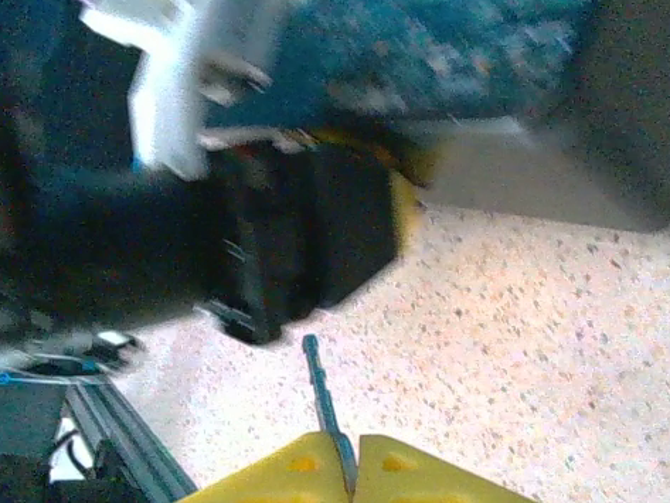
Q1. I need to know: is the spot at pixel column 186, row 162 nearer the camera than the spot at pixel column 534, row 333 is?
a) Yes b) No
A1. a

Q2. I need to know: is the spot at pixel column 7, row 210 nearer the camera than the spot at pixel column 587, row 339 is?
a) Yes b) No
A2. a

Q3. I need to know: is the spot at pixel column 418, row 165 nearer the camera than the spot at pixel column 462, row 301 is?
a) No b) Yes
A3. b

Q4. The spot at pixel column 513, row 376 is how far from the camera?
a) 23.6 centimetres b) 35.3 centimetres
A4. a

